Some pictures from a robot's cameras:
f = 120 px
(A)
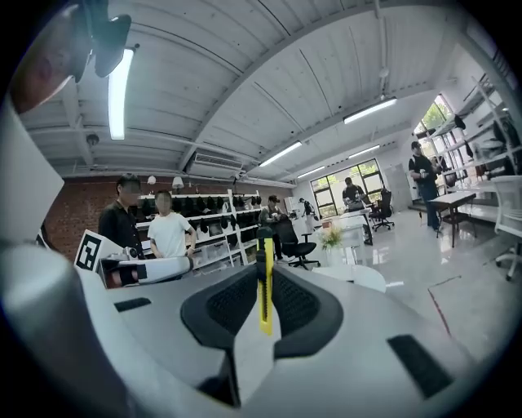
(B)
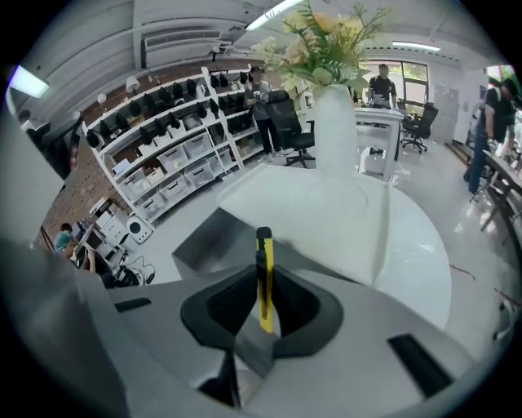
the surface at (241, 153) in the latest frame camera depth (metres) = 2.33
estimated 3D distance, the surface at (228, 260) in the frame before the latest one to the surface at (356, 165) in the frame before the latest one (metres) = 5.55
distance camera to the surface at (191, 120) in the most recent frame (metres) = 1.53
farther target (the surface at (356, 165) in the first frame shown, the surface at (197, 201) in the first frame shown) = surface at (356, 165) in the first frame shown
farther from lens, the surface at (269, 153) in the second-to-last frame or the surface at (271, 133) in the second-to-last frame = surface at (269, 153) in the second-to-last frame
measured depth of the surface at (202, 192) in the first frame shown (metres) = 2.84
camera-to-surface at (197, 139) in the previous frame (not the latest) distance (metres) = 1.79
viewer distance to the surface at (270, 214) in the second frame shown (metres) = 0.16
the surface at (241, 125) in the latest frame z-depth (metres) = 2.09
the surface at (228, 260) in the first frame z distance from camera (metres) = 2.27
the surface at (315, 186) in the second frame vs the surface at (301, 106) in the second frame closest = surface at (315, 186) in the second frame
